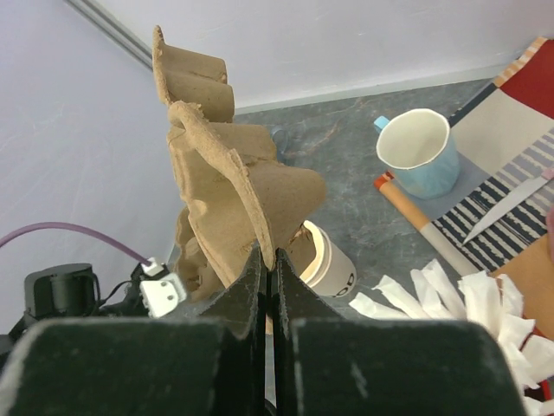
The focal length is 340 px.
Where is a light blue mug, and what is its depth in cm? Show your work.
Position in the image: (416, 146)
Opposite edges: (408, 111), (426, 199)
Size in the image = √((426 − 408)² + (199 − 111)²) = 90 px
Real size ≈ 11.8 cm
Depth = focal length × real size ÷ size in the image = 340 × 11.8 ÷ 90 = 44.6 cm
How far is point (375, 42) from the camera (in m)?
0.541
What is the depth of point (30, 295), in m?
0.357
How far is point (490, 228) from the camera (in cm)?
40.9
